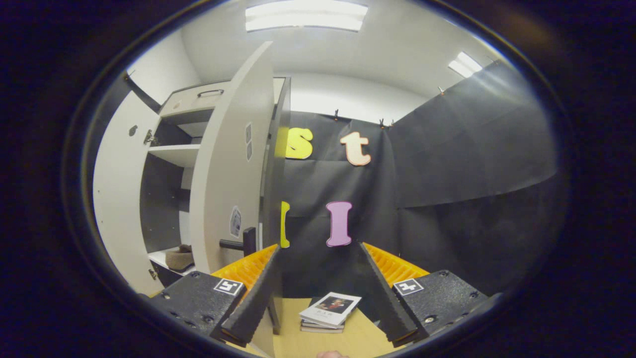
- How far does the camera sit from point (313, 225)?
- 83.5 centimeters
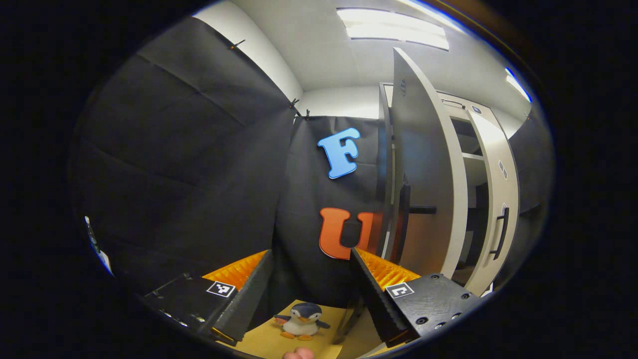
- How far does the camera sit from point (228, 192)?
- 57.0 centimeters
